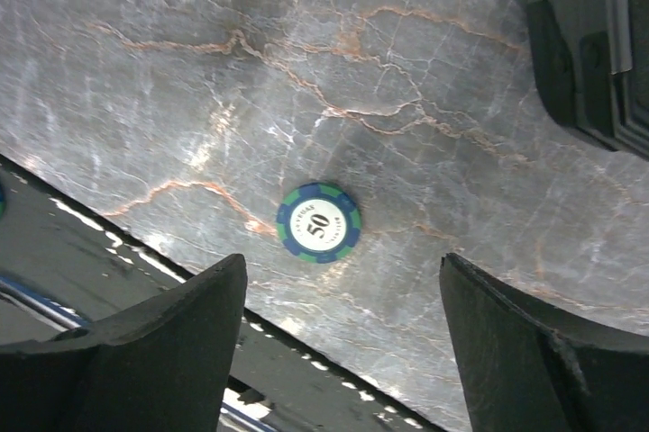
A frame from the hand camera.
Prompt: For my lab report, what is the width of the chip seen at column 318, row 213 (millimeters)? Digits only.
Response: 40

